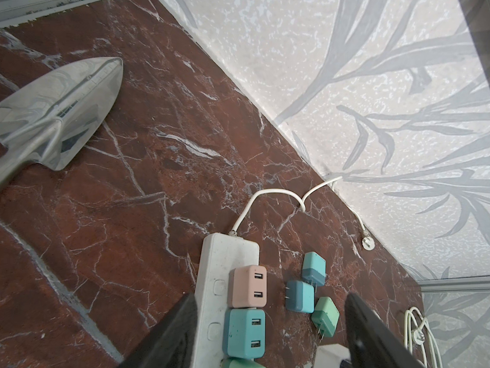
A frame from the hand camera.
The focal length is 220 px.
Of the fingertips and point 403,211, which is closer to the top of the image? point 403,211
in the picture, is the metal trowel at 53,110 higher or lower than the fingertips higher
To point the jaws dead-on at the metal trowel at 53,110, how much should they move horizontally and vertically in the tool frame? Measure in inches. left 8.7, then up 1.9
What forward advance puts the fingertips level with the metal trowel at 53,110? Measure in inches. 6.5
